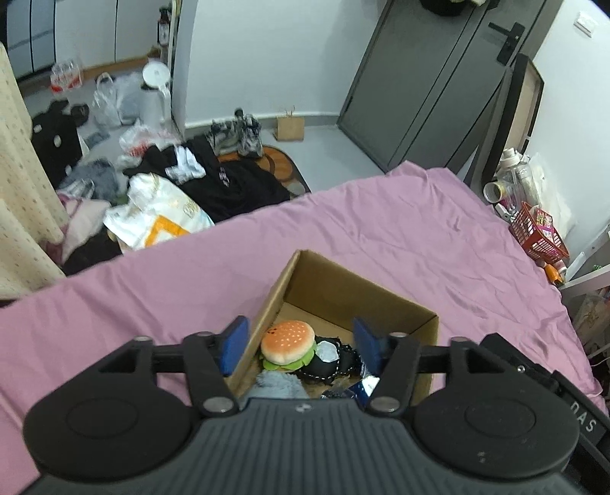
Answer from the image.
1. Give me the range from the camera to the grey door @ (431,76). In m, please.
0.947
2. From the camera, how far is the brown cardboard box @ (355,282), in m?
0.248
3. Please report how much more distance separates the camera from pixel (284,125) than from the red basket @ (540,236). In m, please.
0.754
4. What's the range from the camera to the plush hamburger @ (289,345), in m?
0.232
